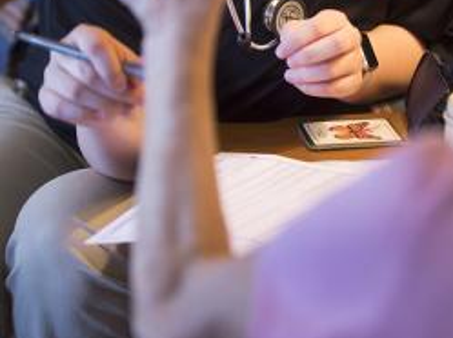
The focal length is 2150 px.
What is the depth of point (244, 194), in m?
1.52
